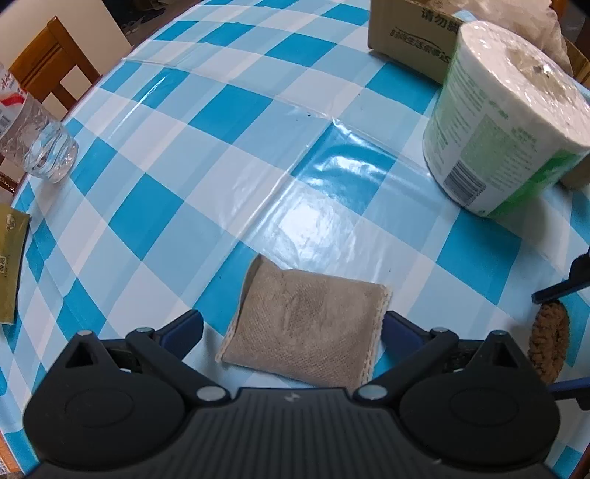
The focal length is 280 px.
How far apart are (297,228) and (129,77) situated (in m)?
0.311

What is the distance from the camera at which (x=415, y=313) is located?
0.150 metres

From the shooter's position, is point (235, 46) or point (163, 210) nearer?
point (163, 210)

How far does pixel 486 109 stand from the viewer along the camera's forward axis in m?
0.094

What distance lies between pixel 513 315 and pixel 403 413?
156 millimetres

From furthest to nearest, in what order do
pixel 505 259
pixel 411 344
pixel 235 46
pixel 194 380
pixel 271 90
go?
pixel 235 46 > pixel 271 90 > pixel 505 259 > pixel 411 344 > pixel 194 380

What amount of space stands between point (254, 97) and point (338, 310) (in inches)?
7.38

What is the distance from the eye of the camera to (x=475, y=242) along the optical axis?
156mm

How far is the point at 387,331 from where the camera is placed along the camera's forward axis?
0.134 meters

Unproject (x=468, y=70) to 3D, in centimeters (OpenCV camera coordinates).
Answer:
(8.6, -8.6, 9.1)

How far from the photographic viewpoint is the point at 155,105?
229mm

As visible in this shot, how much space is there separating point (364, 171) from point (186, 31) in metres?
0.333

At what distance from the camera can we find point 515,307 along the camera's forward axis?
139 millimetres

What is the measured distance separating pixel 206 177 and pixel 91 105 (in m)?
0.255

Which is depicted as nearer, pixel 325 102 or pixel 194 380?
pixel 194 380

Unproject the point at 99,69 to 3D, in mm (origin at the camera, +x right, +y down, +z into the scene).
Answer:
(-1249, -1159, 1159)

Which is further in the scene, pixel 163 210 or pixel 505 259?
pixel 163 210

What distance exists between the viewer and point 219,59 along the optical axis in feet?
0.780

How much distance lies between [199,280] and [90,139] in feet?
0.757

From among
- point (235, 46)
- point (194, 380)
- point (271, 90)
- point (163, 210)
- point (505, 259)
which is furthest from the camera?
point (235, 46)

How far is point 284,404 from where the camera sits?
0.179ft

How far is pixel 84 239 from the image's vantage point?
19.5cm

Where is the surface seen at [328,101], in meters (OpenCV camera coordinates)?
(0.030, -0.119, 0.201)
